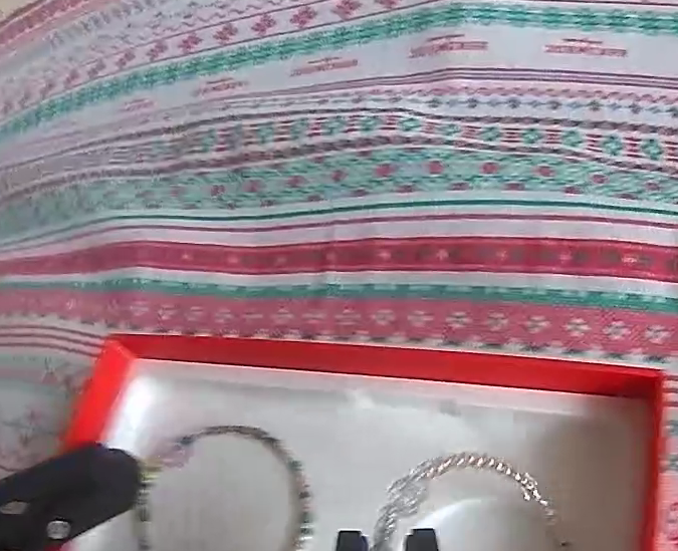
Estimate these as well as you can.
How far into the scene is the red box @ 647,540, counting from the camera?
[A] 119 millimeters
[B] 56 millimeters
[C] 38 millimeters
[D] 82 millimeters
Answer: [A]
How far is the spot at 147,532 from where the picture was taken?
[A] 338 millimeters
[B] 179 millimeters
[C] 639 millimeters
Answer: [B]
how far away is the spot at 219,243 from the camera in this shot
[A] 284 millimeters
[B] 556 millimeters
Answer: [A]
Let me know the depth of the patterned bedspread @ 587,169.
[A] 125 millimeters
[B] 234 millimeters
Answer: [B]
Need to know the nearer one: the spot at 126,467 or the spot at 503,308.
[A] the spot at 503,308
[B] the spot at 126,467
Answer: [B]
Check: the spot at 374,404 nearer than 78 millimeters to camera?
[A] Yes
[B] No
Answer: [B]
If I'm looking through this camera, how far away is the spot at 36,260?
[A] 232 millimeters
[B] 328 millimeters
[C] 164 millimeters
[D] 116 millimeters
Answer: [B]
